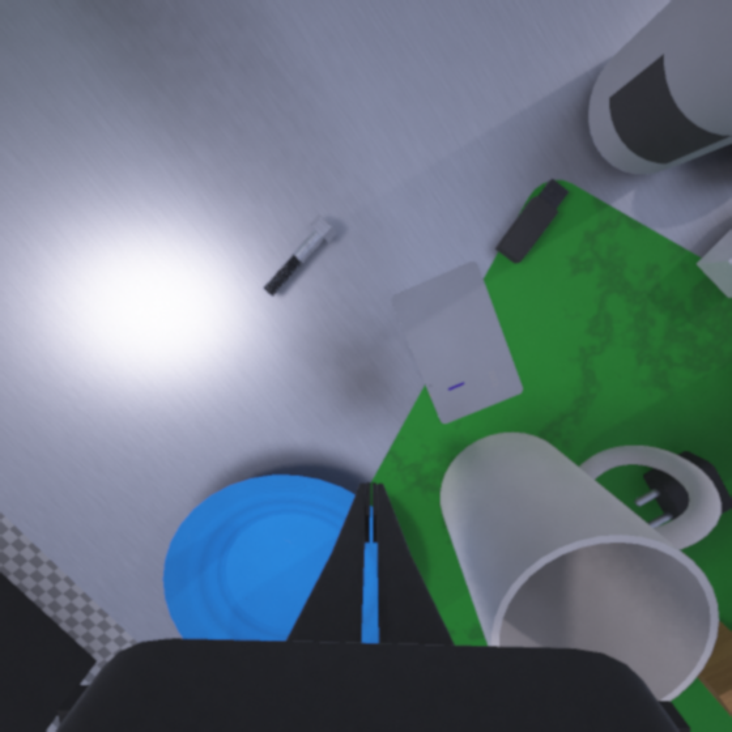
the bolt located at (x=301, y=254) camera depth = 21cm
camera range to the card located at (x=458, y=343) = 23cm
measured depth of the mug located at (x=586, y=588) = 21cm
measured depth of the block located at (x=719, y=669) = 24cm
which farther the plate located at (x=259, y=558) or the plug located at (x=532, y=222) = the plate
